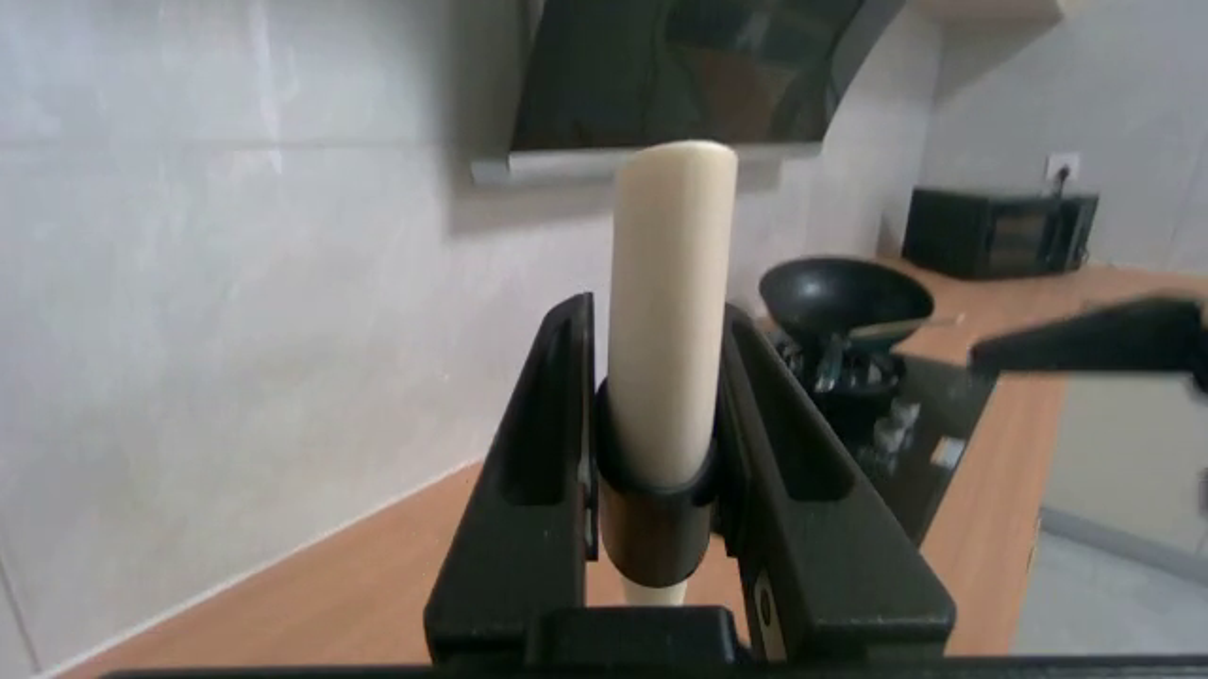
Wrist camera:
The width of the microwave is 20 centimetres.
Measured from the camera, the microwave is 146 centimetres away.
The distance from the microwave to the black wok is 72 centimetres.
